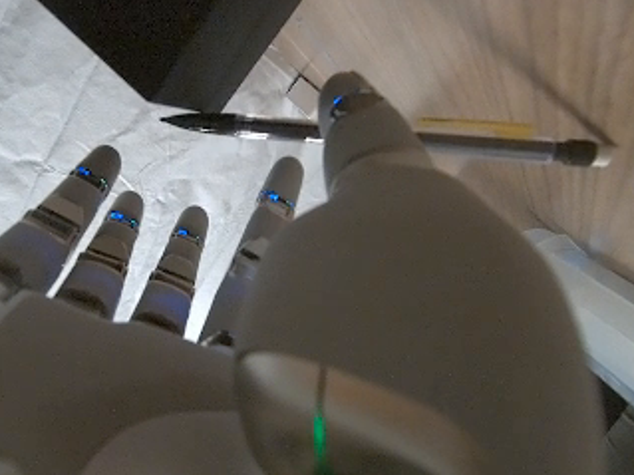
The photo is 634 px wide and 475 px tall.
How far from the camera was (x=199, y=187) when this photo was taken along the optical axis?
2.573 feet

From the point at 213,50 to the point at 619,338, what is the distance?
0.864 ft

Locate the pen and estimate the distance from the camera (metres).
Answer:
(495, 146), 0.158 metres

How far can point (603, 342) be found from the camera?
0.29 meters

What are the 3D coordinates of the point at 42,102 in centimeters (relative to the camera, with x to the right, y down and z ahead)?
(-34.7, -15.9, 49.2)

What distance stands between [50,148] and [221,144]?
11.52 inches

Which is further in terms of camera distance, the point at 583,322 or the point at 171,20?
the point at 583,322

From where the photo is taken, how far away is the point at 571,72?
0.14 meters

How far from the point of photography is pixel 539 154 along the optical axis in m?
0.16

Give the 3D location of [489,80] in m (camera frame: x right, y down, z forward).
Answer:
(0.063, -0.056, 0.184)

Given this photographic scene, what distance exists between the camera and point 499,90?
18.5cm

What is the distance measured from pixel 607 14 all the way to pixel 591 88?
35mm

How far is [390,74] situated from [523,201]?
0.403 ft

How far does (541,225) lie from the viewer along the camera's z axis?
0.36 meters

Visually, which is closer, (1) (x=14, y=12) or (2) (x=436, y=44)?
(2) (x=436, y=44)

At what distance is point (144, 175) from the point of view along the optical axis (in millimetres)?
676

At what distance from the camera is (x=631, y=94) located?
0.13 m

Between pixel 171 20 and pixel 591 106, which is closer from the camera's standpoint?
pixel 171 20
